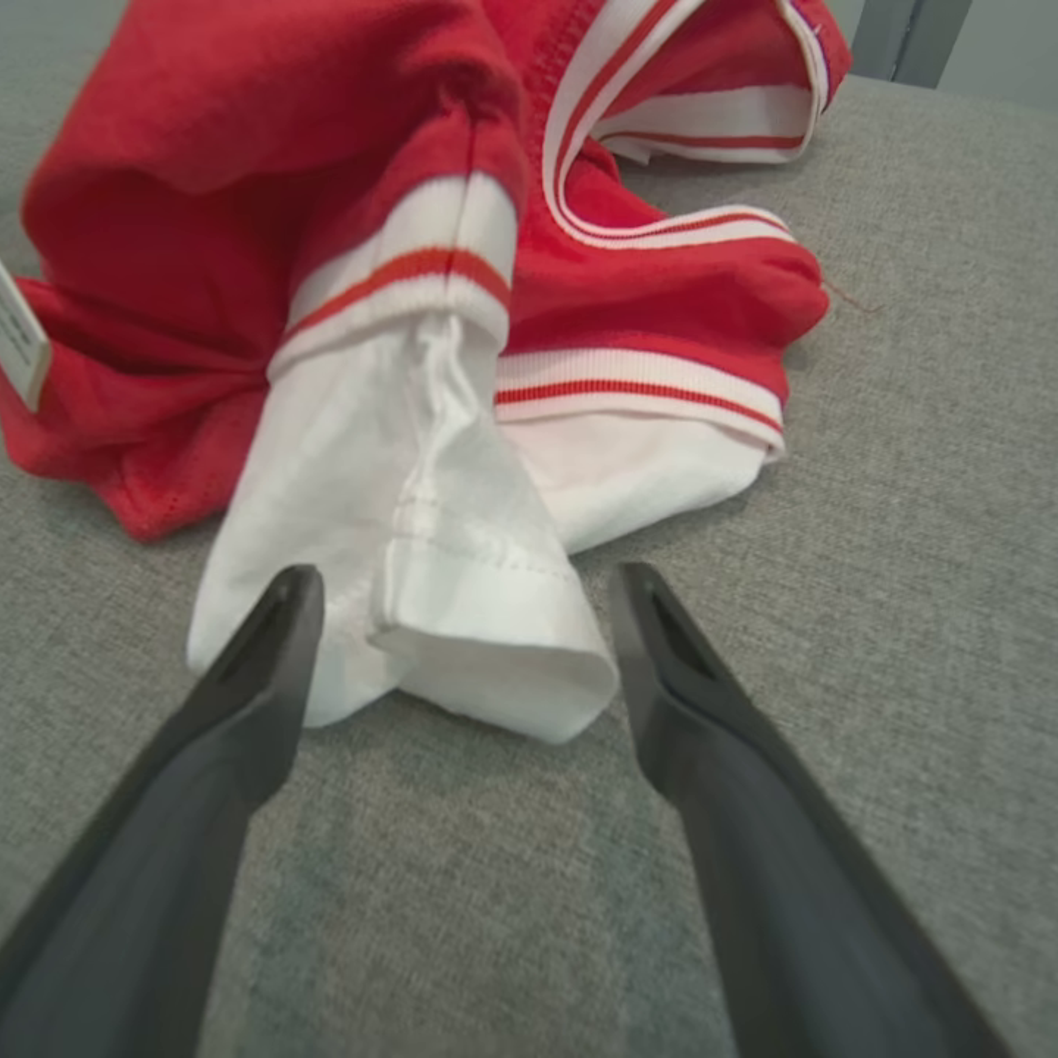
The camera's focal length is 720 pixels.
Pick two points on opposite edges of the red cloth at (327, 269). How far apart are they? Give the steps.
Physical span ≈ 14.5 cm
Endpoints: (44, 269), (817, 269)
Span in the image = 817 - 44 = 773 px
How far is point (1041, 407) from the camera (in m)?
0.14
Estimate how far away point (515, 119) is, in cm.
8.5
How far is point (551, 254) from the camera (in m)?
0.14
